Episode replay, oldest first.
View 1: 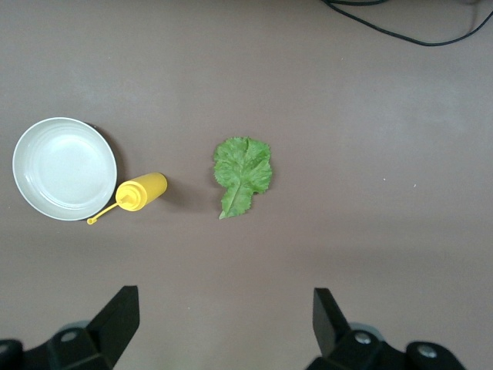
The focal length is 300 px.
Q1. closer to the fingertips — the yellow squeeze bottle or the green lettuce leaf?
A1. yellow squeeze bottle

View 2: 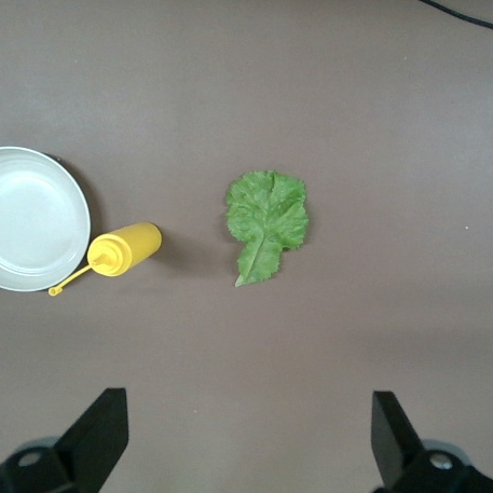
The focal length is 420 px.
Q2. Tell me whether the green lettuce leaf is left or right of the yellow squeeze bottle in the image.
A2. right

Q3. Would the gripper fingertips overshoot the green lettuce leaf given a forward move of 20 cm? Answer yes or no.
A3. no

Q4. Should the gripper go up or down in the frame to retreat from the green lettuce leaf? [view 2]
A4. down

